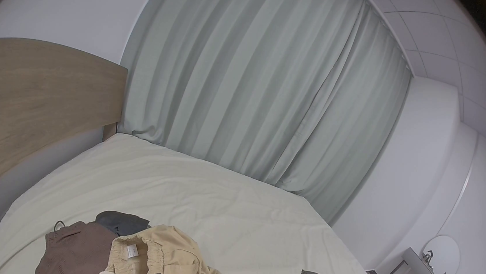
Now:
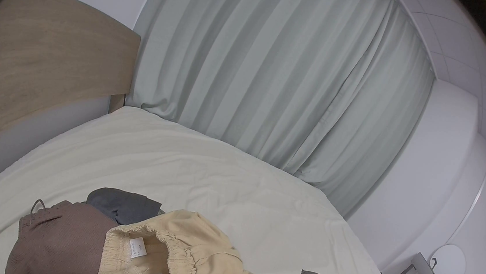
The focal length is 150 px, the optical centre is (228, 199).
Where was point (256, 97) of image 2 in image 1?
[234, 118]
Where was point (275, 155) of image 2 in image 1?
[257, 168]
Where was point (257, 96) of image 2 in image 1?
[235, 117]
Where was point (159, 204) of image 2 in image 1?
[147, 221]
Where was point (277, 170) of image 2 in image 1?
[258, 183]
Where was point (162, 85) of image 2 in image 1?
[149, 113]
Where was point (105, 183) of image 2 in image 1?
[107, 206]
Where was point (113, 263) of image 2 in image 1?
[116, 261]
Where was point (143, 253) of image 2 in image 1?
[136, 254]
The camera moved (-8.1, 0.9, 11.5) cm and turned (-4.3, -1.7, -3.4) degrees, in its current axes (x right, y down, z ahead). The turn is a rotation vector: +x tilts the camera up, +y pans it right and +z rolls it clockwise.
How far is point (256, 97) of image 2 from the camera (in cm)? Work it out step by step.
In image 1: (234, 118)
Lens distortion: too large to triangulate
Depth ≈ 91.5 cm
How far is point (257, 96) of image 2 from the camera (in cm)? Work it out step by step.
In image 1: (235, 117)
Lens distortion: too large to triangulate
Depth ≈ 90.9 cm
